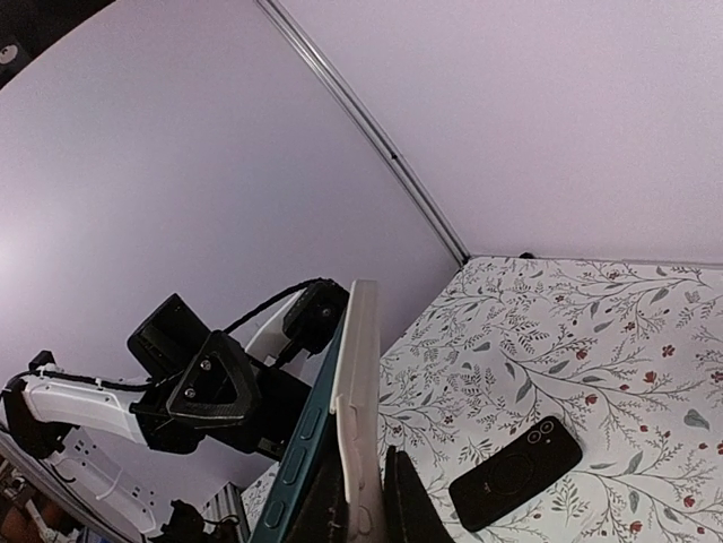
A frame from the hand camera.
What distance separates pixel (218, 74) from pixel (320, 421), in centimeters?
~76.0 cm

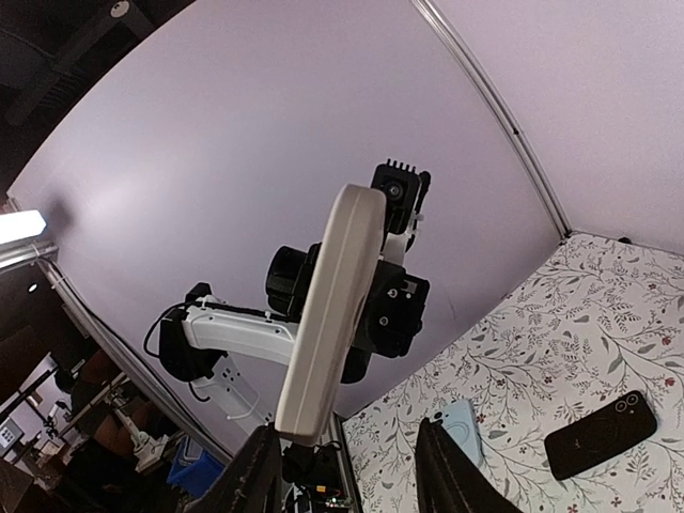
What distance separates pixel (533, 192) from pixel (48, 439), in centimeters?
~421.5 cm

